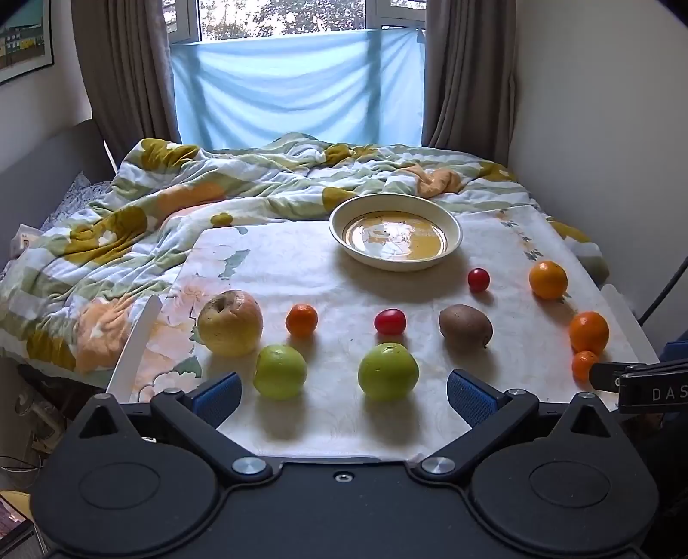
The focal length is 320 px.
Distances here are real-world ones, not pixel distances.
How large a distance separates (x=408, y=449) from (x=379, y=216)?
1.144ft

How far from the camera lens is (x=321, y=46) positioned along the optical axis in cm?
117.1

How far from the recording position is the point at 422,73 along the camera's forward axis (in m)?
1.241

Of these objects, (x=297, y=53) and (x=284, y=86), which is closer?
(x=297, y=53)

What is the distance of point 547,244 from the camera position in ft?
1.523

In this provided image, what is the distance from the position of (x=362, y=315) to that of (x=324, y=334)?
0.050 metres

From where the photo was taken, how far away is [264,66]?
1.217 meters

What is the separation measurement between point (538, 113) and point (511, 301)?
1.149 m

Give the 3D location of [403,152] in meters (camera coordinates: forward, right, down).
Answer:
(1.050, 0.213, -0.528)

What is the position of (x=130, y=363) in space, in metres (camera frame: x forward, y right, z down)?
(0.290, -0.233, 0.069)

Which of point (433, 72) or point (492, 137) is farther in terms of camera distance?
point (492, 137)

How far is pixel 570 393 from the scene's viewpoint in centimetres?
28.5

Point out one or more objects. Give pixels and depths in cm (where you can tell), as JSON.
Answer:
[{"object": "rumpled duvet", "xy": [180, 188], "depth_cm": 70.6}, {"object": "window", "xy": [279, 17]}, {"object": "light blue sheet", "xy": [296, 86], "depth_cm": 131.4}]

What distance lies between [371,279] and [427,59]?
1353mm

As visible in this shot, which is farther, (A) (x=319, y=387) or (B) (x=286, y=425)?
(A) (x=319, y=387)

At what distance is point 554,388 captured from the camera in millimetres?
292

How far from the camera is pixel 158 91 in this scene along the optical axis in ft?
3.546

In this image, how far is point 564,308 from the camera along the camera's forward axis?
37.1 cm
